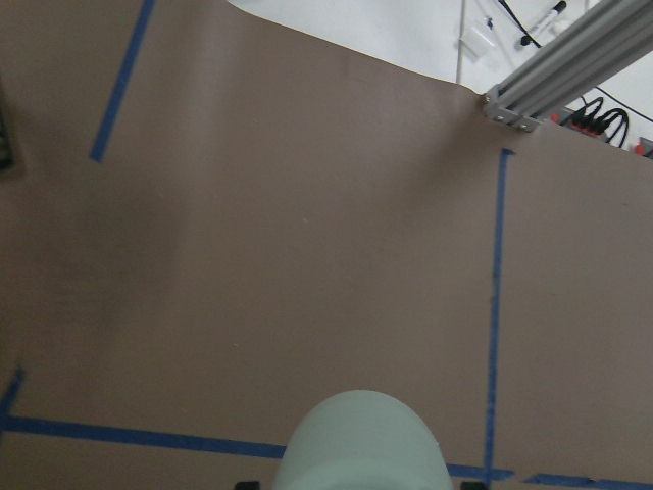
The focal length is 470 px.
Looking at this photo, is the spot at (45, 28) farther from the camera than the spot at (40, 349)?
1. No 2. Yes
2. Yes
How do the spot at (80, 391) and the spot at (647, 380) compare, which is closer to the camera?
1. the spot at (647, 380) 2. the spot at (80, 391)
2. the spot at (80, 391)
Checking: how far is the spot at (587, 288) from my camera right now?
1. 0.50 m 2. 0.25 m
1. 0.50 m
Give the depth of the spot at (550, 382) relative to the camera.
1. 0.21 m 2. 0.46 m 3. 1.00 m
2. 0.46 m
